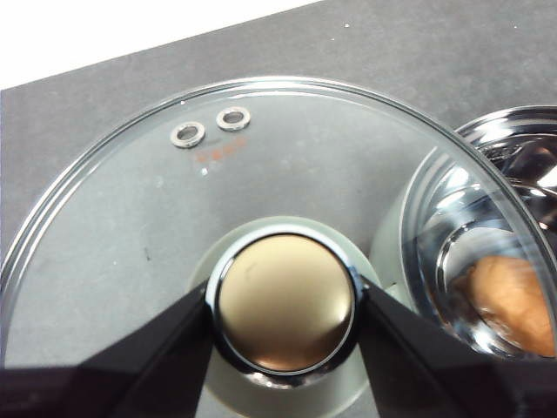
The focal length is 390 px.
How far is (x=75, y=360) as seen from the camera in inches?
15.29

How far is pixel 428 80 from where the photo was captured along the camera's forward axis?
0.47 meters

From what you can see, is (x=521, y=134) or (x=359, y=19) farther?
(x=359, y=19)

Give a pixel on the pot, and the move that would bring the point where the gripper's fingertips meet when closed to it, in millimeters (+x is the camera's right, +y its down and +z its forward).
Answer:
(513, 173), offset (188, -56, 193)

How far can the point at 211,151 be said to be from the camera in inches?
16.44

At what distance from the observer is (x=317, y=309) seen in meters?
0.10

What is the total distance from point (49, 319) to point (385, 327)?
418 millimetres

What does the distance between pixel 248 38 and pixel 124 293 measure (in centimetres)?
37.2

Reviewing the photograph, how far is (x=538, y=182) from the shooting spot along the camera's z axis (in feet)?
1.07

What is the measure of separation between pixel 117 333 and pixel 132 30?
1.255 ft

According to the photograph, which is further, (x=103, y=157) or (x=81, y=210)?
(x=81, y=210)

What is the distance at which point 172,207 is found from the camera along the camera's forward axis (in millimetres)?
452

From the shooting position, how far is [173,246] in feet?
1.42

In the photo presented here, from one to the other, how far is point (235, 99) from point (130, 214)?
0.31 m

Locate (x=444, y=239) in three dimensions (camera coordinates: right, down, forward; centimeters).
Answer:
(12.3, 2.3, 30.6)

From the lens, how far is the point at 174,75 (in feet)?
1.74

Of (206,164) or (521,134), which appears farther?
(206,164)

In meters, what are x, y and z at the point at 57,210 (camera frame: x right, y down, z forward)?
(-0.092, 0.000, 0.161)
